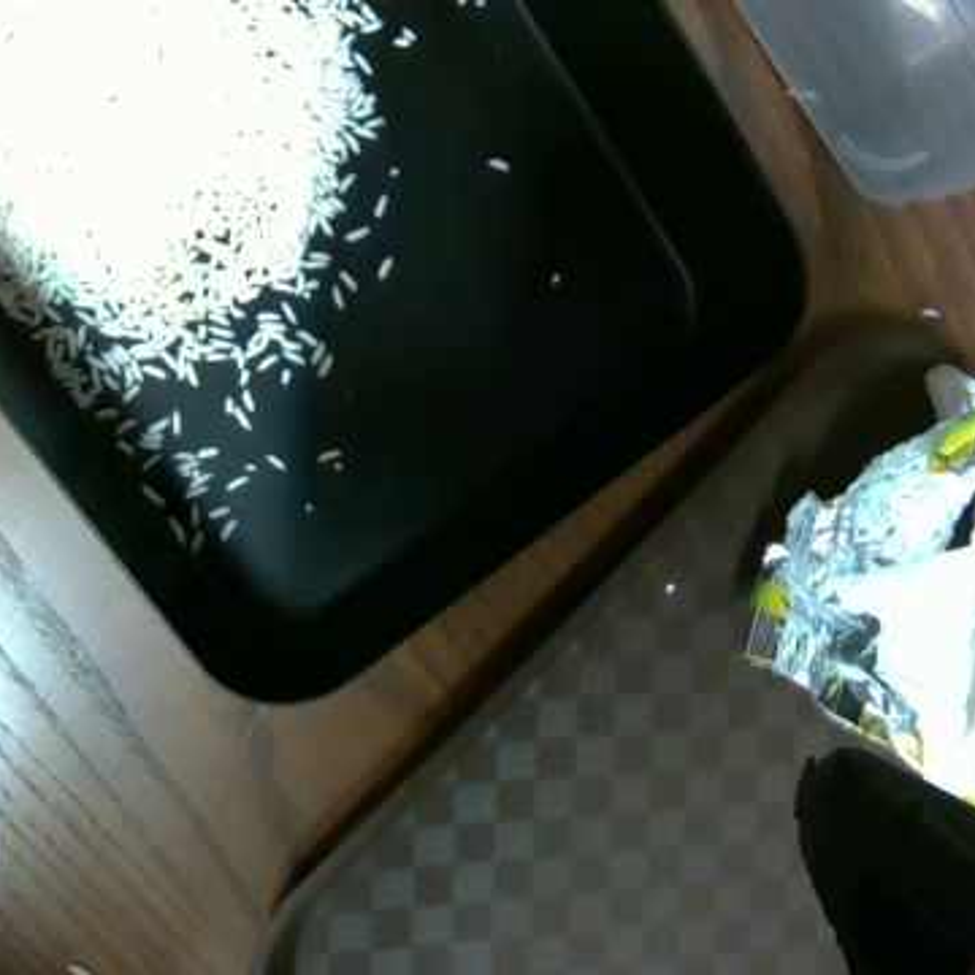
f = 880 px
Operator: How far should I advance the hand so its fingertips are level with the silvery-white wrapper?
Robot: approximately 13.8 cm
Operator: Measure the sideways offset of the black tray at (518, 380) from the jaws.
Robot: right 3.8 cm
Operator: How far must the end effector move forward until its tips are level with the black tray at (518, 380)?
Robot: approximately 17.0 cm
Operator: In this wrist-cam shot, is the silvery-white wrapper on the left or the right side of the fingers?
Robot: right
